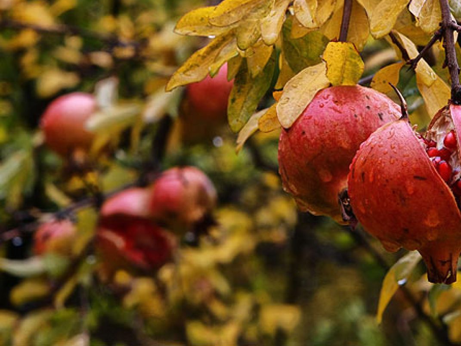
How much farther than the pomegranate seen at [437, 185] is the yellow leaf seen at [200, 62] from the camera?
9.1cm

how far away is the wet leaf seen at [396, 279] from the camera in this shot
60.8cm

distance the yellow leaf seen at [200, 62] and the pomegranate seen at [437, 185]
15.1cm

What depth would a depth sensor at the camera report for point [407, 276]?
61.1cm

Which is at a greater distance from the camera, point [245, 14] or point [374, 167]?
point [245, 14]

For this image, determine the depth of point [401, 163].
44.5cm

